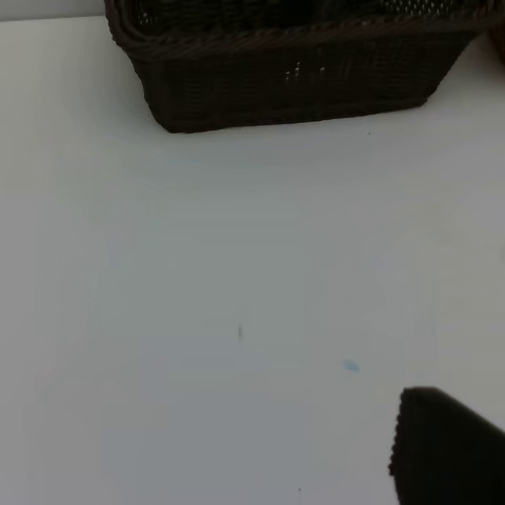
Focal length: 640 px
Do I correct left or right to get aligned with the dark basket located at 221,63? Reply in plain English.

Right, no doubt.

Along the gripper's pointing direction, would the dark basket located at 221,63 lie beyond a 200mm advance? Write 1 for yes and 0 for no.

1

